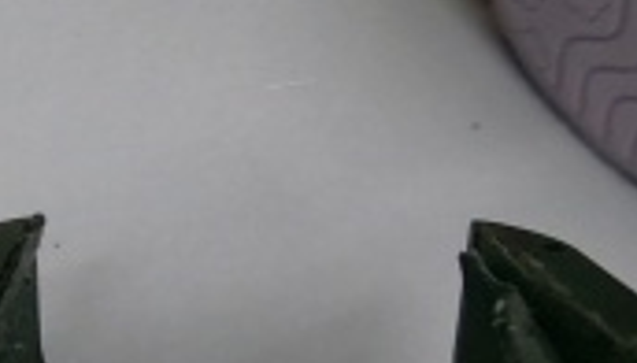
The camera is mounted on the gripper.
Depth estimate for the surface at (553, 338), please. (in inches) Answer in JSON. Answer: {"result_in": 3.4}
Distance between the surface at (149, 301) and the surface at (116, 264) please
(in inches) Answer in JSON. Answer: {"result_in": 0.4}
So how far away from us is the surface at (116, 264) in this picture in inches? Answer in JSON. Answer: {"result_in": 5.3}
